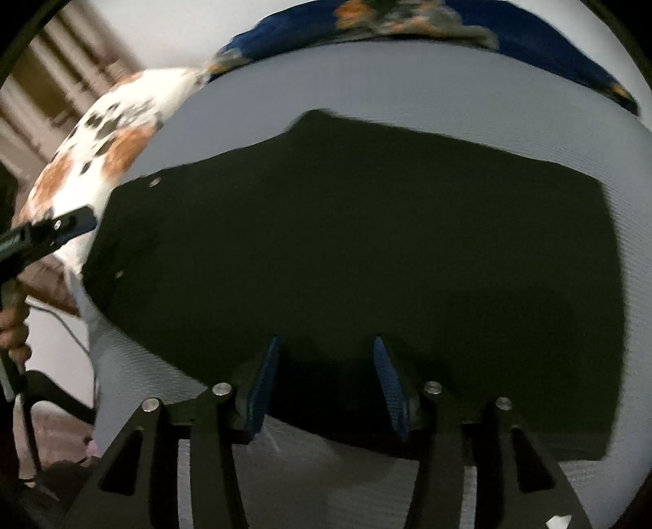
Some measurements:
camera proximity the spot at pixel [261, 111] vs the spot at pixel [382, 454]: the spot at pixel [382, 454]
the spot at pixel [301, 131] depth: 0.19 m
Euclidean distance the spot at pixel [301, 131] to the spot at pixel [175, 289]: 0.17 m
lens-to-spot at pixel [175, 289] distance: 0.17 m
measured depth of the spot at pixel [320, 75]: 0.28 m
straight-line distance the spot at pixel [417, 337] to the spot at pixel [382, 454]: 0.06 m
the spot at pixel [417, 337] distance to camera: 0.11 m
